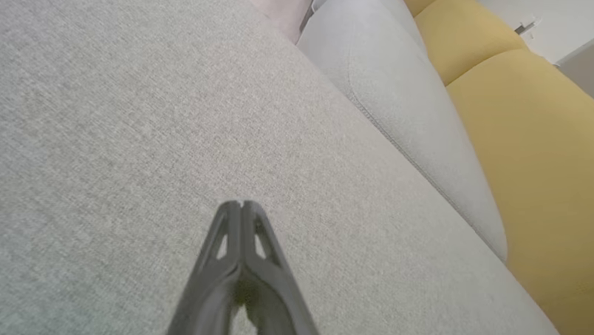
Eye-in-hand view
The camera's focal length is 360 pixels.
Is it the case that the surface at (184, 3) is closer to the camera than the surface at (464, 268)?
Yes
How far is the surface at (76, 237) from where the picture was taken? Report lengths in millimetres.
127 mm
camera to the surface at (57, 197) distance pls
Report lengths in millimetres.
128 mm
how far is the surface at (76, 237) from the surface at (184, 3) in real life
Report lengths in millimetres.
212 mm
The surface at (393, 29) or the surface at (487, 47), which one's closer?
The surface at (393, 29)
Tell me the distance from the viewpoint to the surface at (469, 38). Report lengths in millimetres.
1809 mm
How much is the distance from the surface at (57, 197) to the surface at (464, 268)? Report lengths in millimetres.
372 mm
what is distance between the surface at (487, 47) and the surface at (469, 38)
Report lengths in millimetres.
176 mm
